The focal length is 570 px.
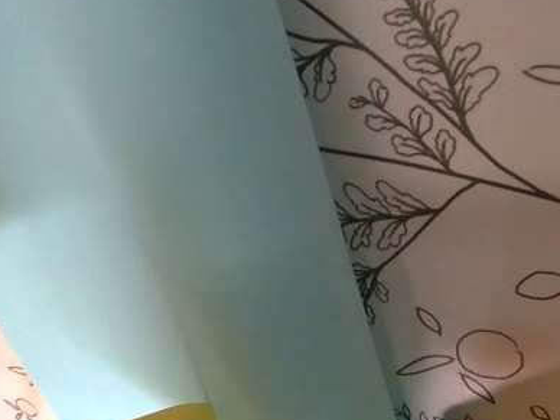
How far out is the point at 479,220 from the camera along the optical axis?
0.07 metres

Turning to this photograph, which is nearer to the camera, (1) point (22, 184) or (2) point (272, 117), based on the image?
(2) point (272, 117)

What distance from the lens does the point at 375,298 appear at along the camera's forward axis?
3.10 inches

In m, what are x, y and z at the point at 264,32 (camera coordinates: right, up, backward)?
(-0.002, 0.020, -0.064)

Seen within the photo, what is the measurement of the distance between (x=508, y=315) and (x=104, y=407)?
8.3cm

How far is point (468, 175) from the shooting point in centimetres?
6.4

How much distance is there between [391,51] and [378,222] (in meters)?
0.02

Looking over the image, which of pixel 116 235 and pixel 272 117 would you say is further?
pixel 116 235

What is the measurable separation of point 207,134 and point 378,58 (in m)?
0.02

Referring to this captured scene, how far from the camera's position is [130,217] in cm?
8.3

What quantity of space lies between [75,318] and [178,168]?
0.155ft

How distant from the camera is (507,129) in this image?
60 mm

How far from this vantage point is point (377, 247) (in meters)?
0.07

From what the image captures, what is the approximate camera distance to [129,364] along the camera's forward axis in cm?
10.4

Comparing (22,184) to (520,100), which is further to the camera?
(22,184)

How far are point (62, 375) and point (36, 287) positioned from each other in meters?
0.02

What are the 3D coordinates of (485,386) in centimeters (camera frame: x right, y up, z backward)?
(2.9, -2.5, -7.8)

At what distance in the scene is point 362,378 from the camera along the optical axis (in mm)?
81

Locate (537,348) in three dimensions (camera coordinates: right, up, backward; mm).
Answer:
(34, -18, -71)

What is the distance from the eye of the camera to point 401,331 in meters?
0.08

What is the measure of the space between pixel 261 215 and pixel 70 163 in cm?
3.2
